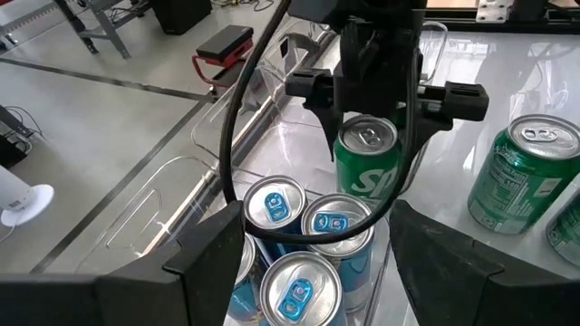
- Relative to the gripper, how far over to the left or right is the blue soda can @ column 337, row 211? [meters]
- right by 0.023 meters
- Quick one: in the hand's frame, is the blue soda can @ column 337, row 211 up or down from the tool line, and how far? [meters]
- down by 0.050 meters
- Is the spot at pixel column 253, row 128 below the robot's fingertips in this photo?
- nope
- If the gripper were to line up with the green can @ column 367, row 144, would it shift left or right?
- right
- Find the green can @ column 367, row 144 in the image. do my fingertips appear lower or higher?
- lower
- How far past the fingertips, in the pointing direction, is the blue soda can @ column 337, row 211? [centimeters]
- 9.4 centimeters
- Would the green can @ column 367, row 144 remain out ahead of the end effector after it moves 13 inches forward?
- nope
